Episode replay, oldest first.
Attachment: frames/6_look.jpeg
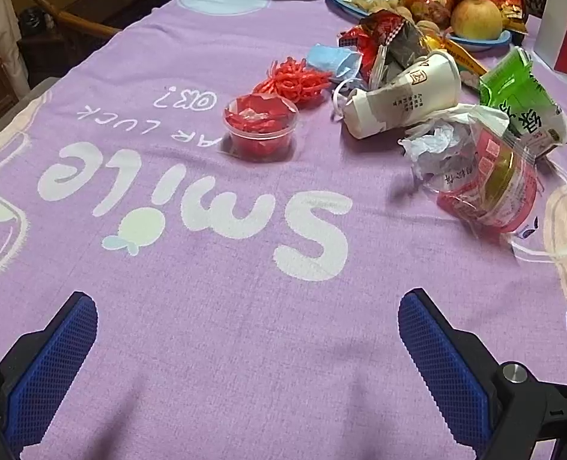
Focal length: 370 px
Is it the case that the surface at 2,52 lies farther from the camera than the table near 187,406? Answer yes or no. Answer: yes
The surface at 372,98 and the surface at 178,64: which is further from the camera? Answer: That would be the surface at 178,64.
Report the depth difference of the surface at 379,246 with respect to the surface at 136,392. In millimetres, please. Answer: I'd say 63 millimeters.
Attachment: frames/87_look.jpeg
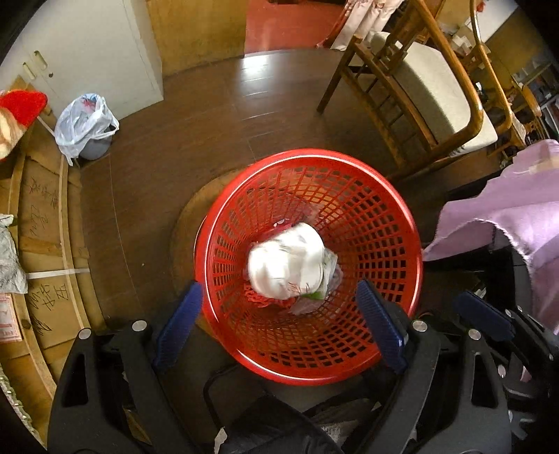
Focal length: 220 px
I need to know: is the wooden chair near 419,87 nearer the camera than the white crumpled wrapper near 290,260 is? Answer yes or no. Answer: no
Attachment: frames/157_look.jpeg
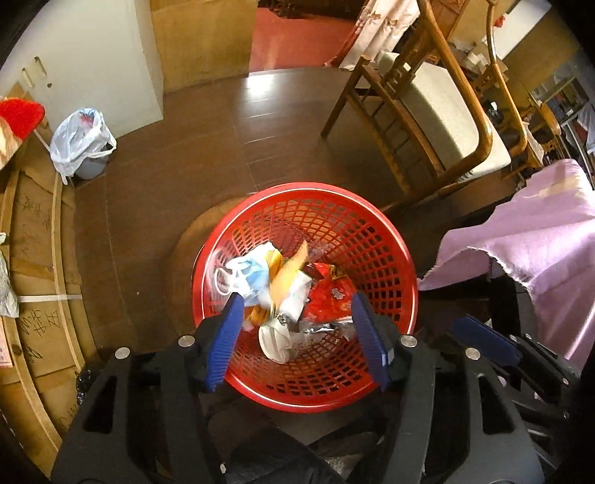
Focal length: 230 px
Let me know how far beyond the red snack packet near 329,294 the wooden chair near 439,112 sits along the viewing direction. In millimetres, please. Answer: 171 millimeters.
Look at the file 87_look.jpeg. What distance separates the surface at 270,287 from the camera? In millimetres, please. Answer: Depth: 234 millimeters.
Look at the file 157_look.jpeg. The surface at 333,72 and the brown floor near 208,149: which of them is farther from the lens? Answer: It's the surface at 333,72.
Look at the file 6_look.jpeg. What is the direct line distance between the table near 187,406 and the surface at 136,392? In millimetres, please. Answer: I get 28 millimeters.
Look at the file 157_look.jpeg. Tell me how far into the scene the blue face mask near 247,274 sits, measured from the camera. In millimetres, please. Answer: I'd say 239 millimeters.
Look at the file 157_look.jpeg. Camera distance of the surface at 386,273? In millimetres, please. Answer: I'd estimate 246 millimeters.
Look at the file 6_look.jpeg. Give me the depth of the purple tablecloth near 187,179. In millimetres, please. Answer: I'd say 256 millimeters.
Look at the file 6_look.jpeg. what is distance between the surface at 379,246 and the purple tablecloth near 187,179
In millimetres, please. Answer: Approximately 140 millimeters.
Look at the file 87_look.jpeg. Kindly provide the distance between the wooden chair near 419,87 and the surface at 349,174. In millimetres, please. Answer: Straight line: 480 millimeters.
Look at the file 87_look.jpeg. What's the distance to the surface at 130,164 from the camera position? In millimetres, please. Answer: Somewhere near 696 millimeters.
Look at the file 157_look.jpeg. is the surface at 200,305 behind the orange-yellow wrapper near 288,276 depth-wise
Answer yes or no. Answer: no
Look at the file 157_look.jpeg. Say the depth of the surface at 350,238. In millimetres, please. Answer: That's 270 millimeters.
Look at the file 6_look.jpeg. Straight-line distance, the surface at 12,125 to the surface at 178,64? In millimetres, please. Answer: They're about 191 millimeters apart.
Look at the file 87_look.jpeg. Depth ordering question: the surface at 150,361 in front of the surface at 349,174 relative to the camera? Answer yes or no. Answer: yes
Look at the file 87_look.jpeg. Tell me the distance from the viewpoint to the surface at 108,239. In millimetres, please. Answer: The depth is 625 millimeters.
